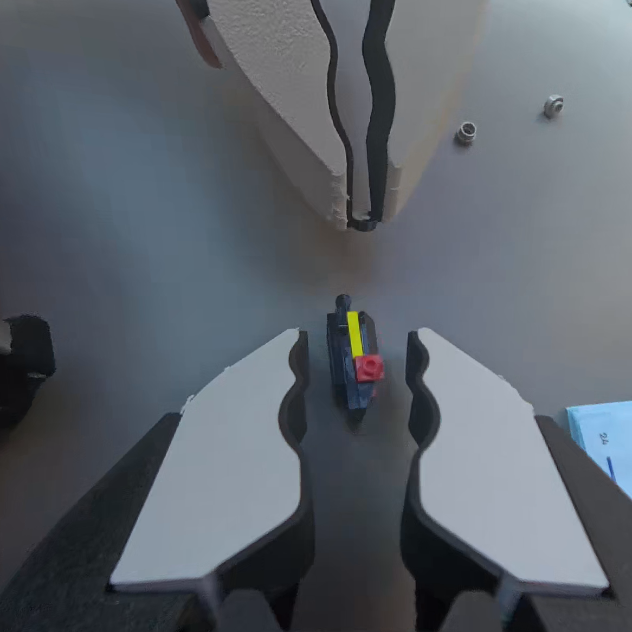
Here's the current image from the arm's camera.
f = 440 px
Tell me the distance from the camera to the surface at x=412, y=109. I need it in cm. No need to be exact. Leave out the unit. 11
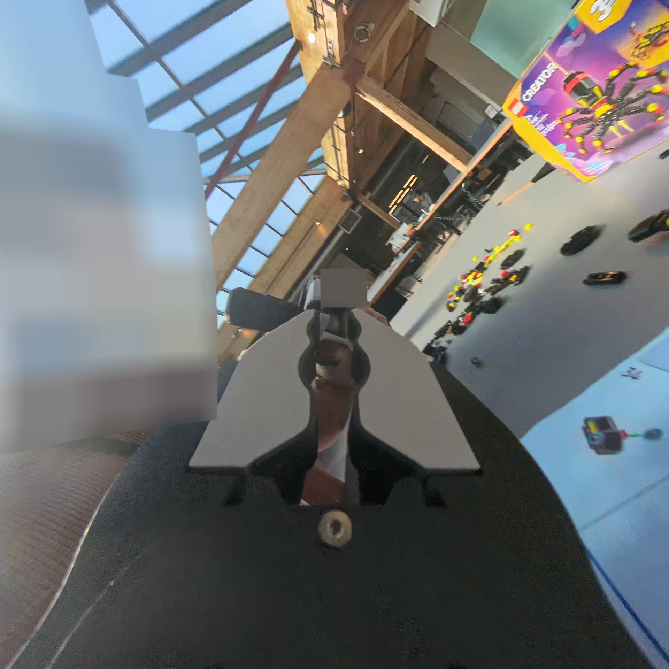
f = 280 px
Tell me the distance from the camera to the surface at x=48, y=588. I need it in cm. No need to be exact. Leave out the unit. 18
